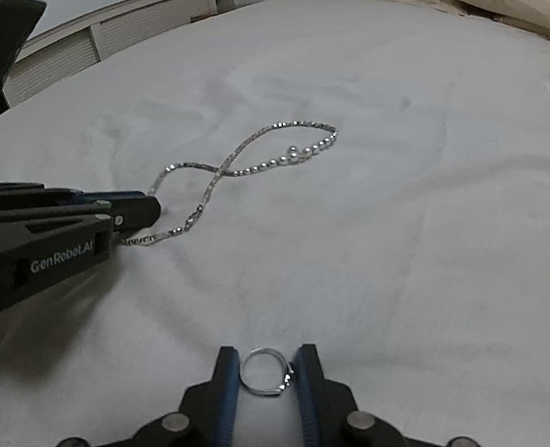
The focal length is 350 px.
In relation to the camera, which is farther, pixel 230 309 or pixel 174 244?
pixel 174 244

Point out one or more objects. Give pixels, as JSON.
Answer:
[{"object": "necklace", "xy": [273, 161]}, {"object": "small silver ring", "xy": [266, 372]}]

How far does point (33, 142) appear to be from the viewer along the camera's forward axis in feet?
1.07

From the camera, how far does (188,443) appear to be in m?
0.07

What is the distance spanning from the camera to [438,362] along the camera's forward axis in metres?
0.10

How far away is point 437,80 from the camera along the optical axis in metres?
0.31

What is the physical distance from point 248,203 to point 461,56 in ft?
1.39

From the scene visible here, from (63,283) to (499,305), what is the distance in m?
0.20

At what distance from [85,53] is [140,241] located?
1472mm

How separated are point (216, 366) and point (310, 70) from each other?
1.056ft

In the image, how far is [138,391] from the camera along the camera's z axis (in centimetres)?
10.7

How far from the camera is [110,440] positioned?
0.09m

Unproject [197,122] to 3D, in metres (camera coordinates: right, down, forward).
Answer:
(-0.062, -0.083, 0.266)

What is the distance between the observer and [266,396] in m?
0.10

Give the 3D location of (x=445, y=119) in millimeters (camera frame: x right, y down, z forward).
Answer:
(131, -84, 237)

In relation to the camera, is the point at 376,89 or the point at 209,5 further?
the point at 209,5

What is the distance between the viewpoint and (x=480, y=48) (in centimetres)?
46.5

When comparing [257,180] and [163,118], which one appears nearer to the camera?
[257,180]
